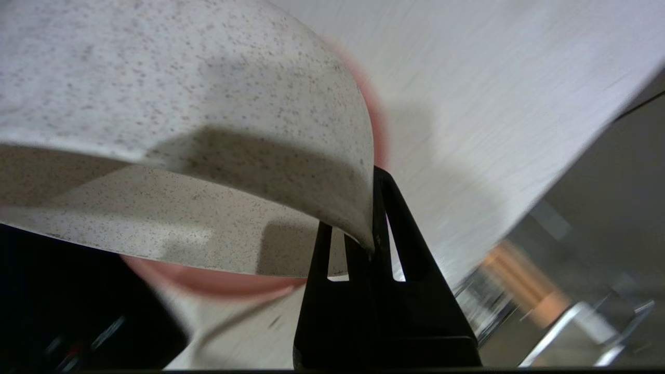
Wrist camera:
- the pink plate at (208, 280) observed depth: 9.6in
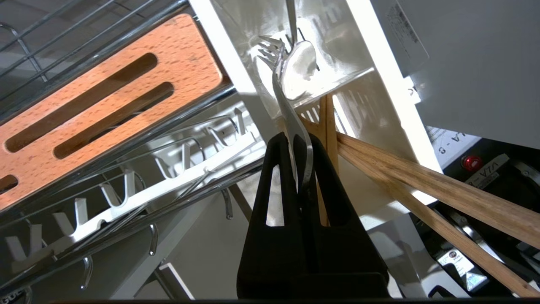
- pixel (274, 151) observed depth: 4.6in
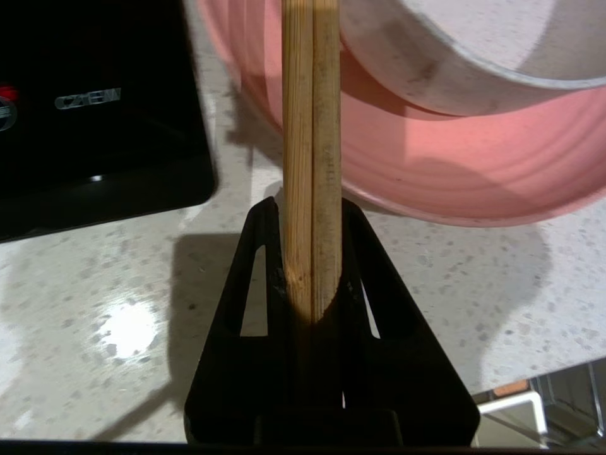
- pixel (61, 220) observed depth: 5.7in
